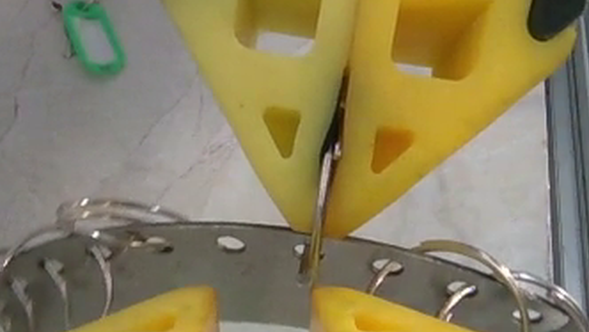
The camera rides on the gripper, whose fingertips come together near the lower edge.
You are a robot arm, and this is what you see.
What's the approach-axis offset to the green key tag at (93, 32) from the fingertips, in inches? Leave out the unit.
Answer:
9.6
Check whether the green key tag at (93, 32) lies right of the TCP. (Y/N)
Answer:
N
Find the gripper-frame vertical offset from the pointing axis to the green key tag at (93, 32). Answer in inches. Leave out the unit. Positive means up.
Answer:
-2.5
